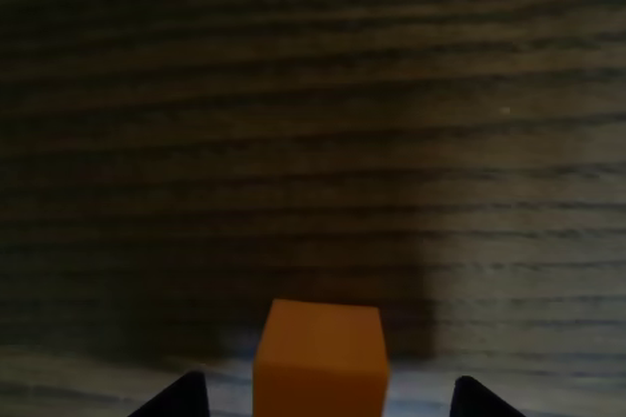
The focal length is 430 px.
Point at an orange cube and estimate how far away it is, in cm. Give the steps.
Pixel: (321, 362)
Opposite edges: (254, 380), (384, 392)
Apparent size = sqrt((384 - 254)^2 + (392 - 380)^2) = 131 px
True size ≈ 2.5 cm
Distance from the camera = focal length * true size / apparent size = 430 * 2.5 / 131 = 8.2 cm
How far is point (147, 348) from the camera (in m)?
0.109
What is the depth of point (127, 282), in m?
0.103
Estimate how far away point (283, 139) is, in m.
0.092
